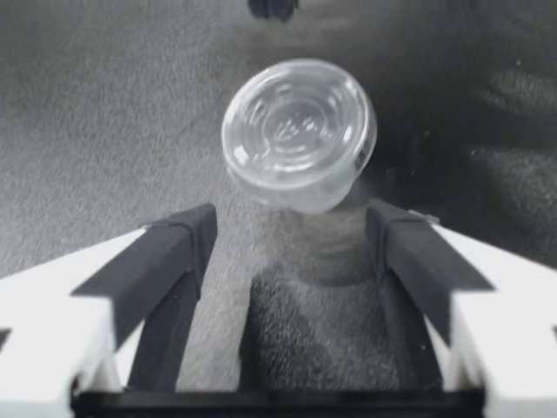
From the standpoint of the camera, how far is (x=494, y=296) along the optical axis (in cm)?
7.0

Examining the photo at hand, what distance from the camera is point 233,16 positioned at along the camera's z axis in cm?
23.0

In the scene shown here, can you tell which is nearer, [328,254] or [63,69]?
[328,254]

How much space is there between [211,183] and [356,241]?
0.187ft

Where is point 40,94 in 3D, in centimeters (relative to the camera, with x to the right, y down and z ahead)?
(-10.1, -5.3, 23.8)

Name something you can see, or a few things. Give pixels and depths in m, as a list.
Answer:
- cup (298, 131): 0.155 m

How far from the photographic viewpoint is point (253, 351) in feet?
0.549

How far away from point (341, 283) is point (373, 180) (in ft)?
0.121

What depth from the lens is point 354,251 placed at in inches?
6.85

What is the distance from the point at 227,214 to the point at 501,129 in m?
0.095

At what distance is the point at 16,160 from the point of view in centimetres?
22.4

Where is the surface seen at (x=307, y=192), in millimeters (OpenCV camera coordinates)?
(9, -7, 154)

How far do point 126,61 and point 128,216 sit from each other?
0.248ft

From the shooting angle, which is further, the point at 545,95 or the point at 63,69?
the point at 63,69

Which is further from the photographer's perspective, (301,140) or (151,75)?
(151,75)

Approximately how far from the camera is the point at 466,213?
0.561ft

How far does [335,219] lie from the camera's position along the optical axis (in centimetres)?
18.0

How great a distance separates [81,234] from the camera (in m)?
0.201
